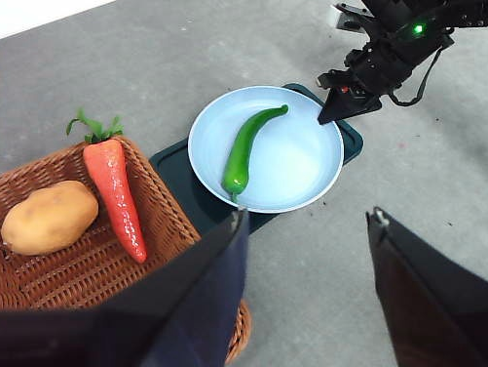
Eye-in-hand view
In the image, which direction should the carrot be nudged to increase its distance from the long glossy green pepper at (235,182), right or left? Left
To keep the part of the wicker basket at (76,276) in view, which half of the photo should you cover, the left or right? Right
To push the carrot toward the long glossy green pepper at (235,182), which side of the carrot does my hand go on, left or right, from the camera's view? Left
